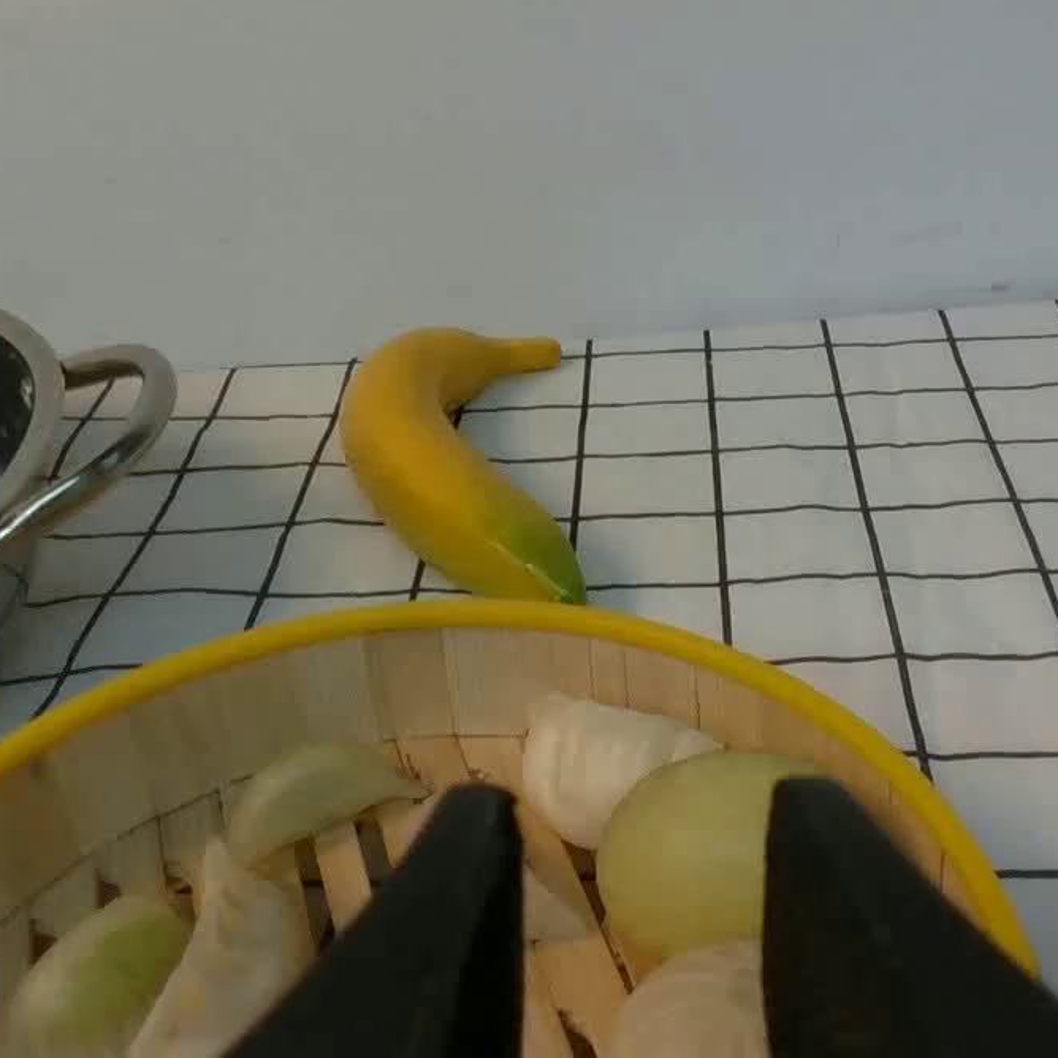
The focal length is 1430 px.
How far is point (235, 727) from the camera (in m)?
0.30
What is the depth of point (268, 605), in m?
0.42
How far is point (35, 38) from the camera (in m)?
0.50
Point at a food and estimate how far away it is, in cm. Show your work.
Location: (683, 838)
Edges: (655, 954), (731, 752)
Size in pixels = √((731 − 655)² + (954 − 752)²) = 216 px
Physical size ≈ 4.0 cm
Distance from the camera = focal length × physical size / size in pixels = 1430 × 4.0 / 216 = 26.5 cm
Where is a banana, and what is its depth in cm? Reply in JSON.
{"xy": [452, 506], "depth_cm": 40.8}
